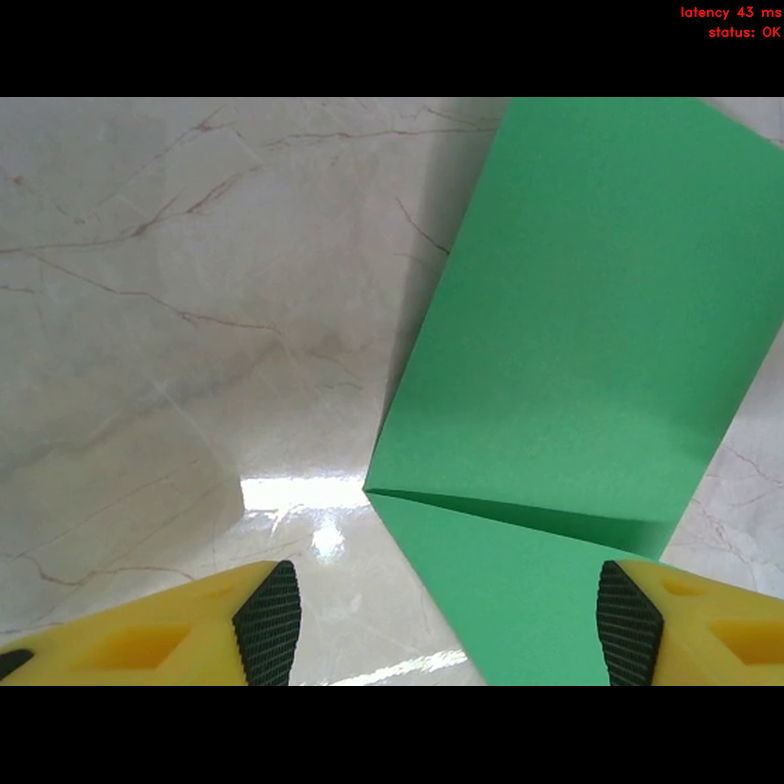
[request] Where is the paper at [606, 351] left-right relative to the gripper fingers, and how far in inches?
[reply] 1.8 right
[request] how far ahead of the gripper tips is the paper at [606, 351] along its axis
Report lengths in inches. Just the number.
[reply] 2.9
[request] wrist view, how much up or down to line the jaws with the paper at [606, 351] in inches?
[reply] 0.5 up
